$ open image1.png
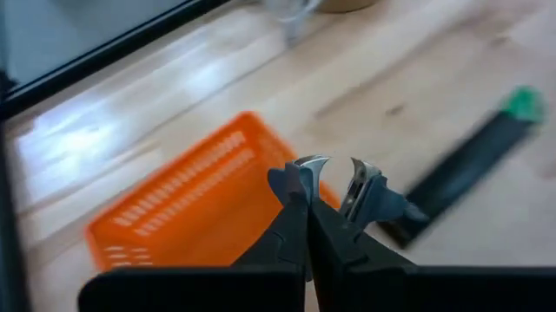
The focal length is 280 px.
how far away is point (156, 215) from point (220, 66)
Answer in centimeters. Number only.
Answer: 21.8
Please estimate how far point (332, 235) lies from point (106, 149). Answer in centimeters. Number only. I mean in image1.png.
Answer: 35.0
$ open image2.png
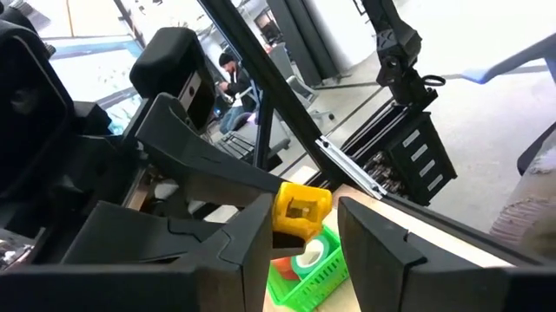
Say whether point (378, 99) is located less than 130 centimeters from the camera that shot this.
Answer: nope
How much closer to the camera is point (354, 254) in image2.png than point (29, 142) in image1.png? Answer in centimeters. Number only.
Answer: 26.4
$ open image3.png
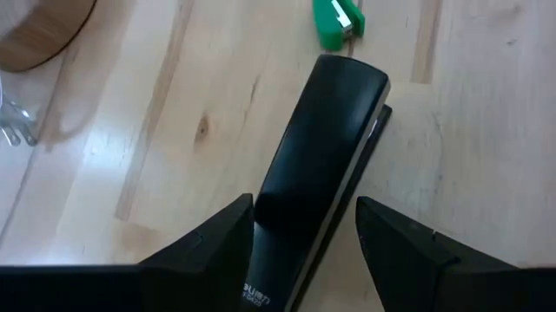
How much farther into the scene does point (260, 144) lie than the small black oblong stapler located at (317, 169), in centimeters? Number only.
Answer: 5.9
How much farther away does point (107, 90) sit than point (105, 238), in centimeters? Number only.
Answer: 3.3
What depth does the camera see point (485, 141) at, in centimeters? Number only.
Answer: 14.3
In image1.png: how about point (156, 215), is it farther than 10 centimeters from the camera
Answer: yep
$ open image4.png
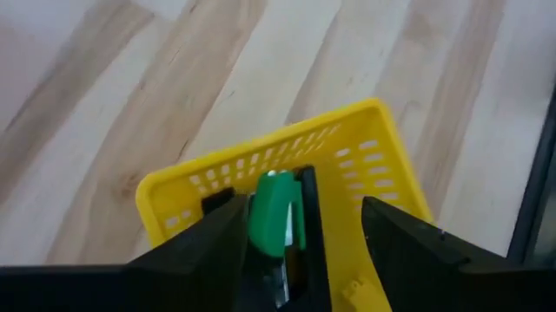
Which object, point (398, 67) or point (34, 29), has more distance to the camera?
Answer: point (398, 67)
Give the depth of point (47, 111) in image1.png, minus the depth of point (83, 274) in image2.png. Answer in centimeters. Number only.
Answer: 33.6
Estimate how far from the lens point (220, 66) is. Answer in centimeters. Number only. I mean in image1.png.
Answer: 37.7
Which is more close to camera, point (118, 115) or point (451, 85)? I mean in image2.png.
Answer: point (118, 115)
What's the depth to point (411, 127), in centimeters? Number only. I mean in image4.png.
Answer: 24.8
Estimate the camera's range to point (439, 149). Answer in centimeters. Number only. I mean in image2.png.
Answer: 62.6
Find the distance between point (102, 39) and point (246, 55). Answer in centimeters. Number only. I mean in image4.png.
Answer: 9.8
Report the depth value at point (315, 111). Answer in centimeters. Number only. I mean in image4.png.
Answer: 22.6
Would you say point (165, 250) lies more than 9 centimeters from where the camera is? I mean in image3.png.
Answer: nope
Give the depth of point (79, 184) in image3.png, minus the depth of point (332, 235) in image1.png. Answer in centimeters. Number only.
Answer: 12.4
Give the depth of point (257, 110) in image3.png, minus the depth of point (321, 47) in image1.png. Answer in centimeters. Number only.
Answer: -19.7
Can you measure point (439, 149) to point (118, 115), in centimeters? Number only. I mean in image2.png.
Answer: 89.0
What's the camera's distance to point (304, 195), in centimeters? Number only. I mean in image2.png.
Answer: 11.5
